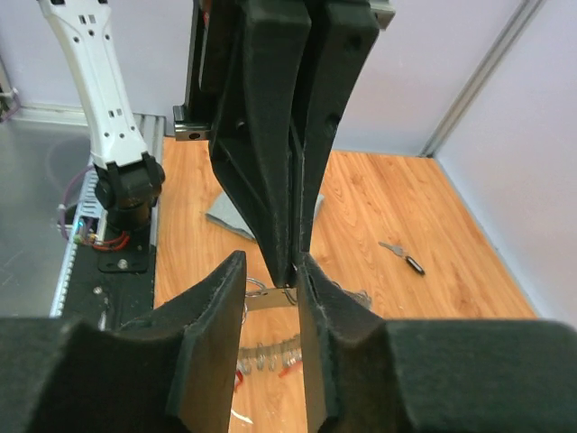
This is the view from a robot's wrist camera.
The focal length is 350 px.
Q: What's the length of the vector from the surface at (60, 115) to the surface at (151, 246)? Use centimeters. Reply in plain English.
A: Roughly 38.1 centimeters.
Q: What's the camera depth reading for the surface at (268, 379)? Use centimeters. Reply in plain English.
A: Approximately 48.2 centimeters.
Q: Which would the camera see as farther away: the surface at (151, 246) or the surface at (214, 51)? Reply in plain English.
A: The surface at (151, 246) lies farther out.
Q: Tell me the distance from the viewpoint to the surface at (204, 233). Use centimeters. Reply in plain English.
A: Close to 61.6 centimeters.
Q: What distance separates the surface at (549, 116) from the camera? Use centimeters. Reply in plain English.
A: Around 69.5 centimeters.
Q: dist the surface at (549, 116) to the surface at (352, 225)? Use centimeters. Reply in plain English.
A: 45.0 centimeters
Q: What distance separates the surface at (268, 379) from the surface at (214, 51)? Use centimeters. Reply in plain English.
A: They're about 45.4 centimeters apart.
Q: Estimate how far from the lens the surface at (60, 115) is. Use centimeters. Reply in plain English.
A: Somewhere near 71.3 centimeters.
